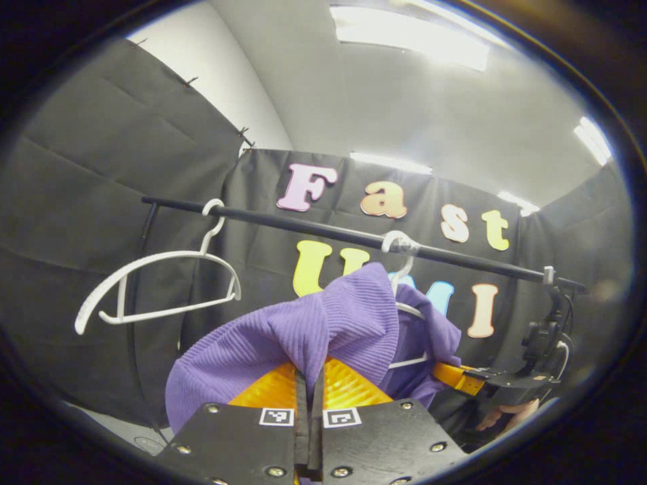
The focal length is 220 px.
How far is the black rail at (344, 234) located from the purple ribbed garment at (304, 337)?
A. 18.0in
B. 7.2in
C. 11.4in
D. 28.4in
B
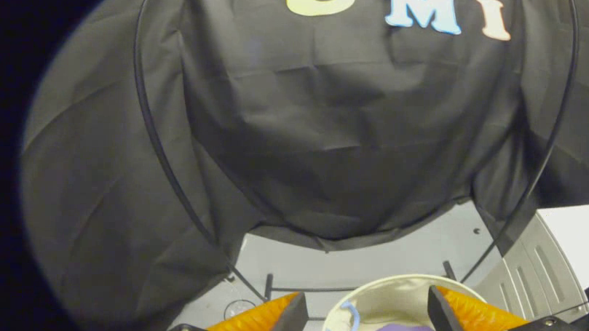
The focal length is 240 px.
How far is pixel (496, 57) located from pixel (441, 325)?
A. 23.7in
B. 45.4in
B
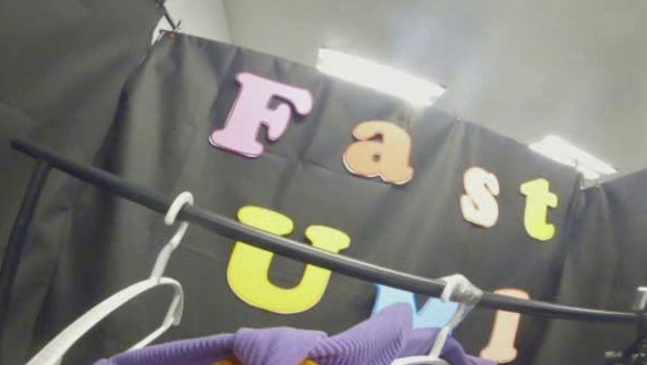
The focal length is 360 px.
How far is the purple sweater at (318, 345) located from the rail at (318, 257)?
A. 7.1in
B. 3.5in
A
